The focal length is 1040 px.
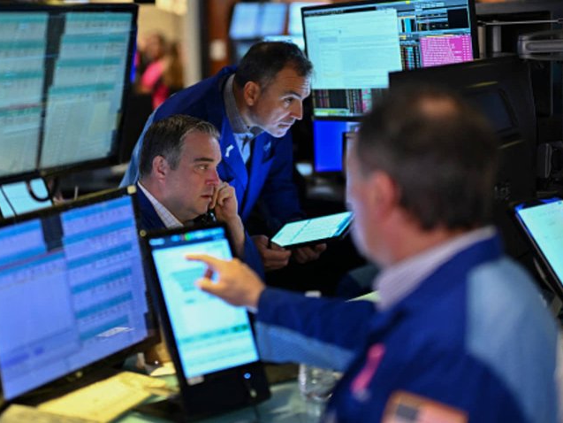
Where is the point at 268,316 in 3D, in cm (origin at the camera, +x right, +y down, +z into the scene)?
(-2, 17, 169)

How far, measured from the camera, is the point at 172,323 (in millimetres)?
1918

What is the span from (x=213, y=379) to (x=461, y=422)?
31.0 inches

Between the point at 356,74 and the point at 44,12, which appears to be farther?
the point at 356,74

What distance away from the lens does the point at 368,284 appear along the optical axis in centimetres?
440

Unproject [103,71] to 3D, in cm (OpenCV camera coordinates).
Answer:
(-44, -35, 256)

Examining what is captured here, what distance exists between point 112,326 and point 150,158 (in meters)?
0.88

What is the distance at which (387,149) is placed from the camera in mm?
1280

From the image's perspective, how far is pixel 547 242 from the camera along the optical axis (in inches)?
94.3

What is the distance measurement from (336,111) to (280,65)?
0.25 metres

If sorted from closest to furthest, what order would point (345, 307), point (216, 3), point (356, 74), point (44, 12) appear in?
point (345, 307), point (44, 12), point (356, 74), point (216, 3)

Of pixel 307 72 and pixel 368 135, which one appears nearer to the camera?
pixel 368 135

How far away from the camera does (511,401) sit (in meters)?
1.26

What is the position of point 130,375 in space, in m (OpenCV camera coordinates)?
(-0.31, 0.33, 2.09)

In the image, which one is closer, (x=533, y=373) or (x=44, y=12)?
(x=533, y=373)

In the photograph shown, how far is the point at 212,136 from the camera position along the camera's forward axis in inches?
110

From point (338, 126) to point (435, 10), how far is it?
0.90 metres

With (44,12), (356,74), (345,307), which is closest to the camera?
(345,307)

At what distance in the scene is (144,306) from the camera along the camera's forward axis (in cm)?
207

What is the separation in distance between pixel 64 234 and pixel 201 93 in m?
1.68

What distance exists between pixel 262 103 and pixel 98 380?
5.62ft

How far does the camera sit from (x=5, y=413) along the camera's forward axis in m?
1.74

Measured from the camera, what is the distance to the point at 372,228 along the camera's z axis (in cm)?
133
